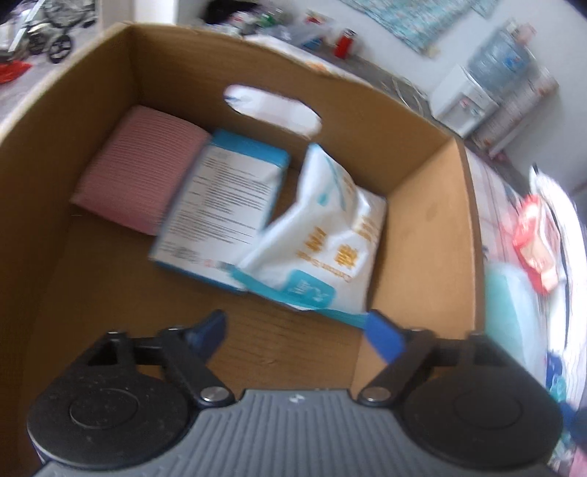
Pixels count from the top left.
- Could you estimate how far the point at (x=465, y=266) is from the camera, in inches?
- The camera is 5.4 in from the point at (x=465, y=266).
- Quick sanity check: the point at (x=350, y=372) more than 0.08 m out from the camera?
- yes
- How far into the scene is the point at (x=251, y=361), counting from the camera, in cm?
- The point at (x=251, y=361) sits about 18.5 cm away.
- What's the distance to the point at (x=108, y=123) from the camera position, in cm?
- 17.4 cm, roughly.
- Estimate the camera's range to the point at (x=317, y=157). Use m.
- Estimated at 0.205 m.
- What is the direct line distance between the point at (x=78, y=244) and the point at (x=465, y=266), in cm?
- They're about 27.7 cm apart.
